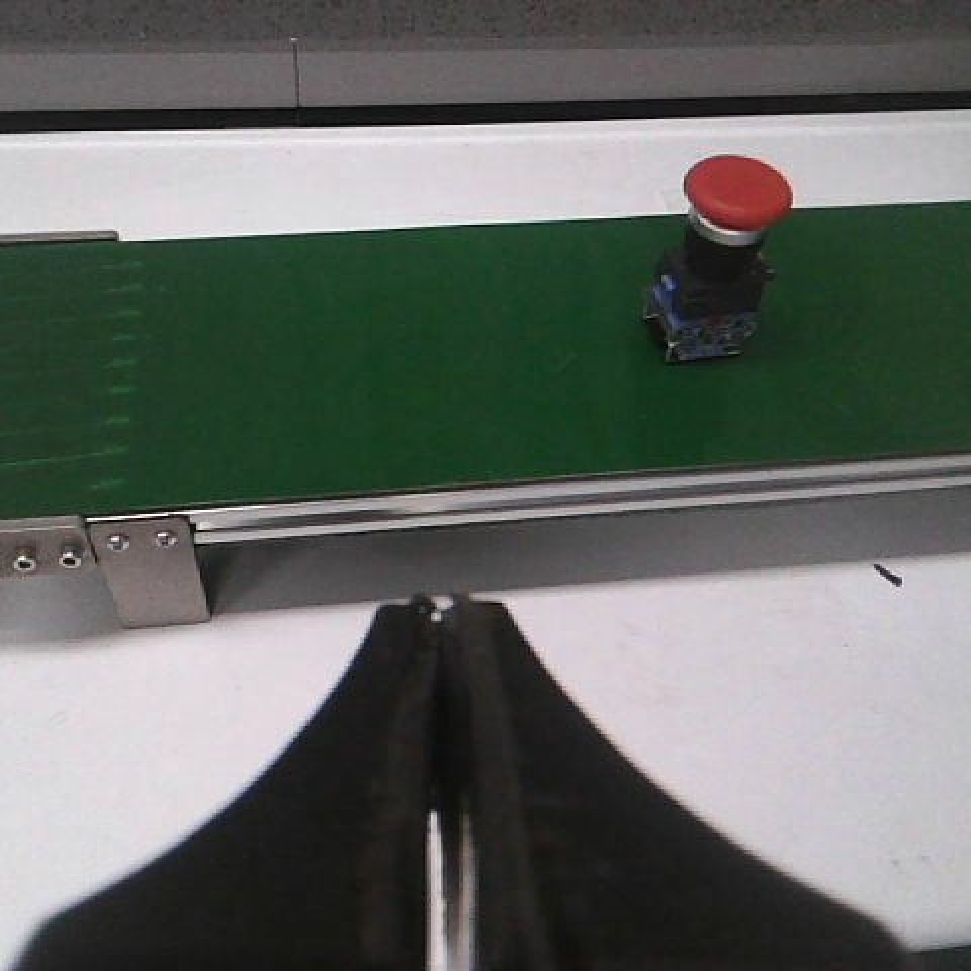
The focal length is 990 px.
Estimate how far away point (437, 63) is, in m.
0.613
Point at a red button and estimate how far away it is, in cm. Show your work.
Location: (735, 191)
Edges: (686, 193), (791, 193)
Span in pixels = 791 − 686 = 105 px
True span ≈ 3.7 cm
Depth = focal length × true span / span in pixels = 990 × 3.7 / 105 = 34.9 cm
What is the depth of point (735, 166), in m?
0.368
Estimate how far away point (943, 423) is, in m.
0.390
